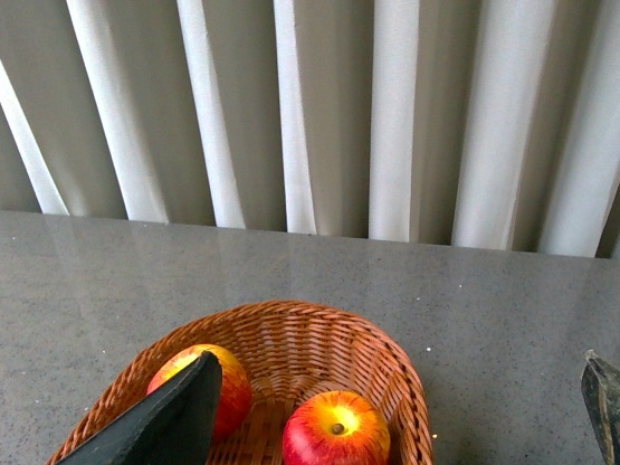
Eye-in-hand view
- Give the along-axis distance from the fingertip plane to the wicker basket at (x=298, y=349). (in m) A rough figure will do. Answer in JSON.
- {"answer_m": 0.25}
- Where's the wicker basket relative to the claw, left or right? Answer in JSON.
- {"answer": "left"}
